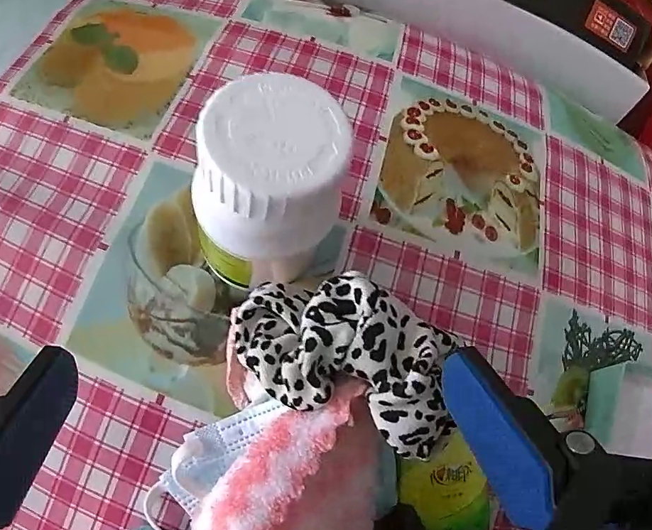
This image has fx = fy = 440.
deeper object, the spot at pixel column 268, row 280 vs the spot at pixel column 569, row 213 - the spot at pixel column 569, row 213
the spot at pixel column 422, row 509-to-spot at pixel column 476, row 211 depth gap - 84 mm
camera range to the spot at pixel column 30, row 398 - 73 mm
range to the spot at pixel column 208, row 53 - 256 mm
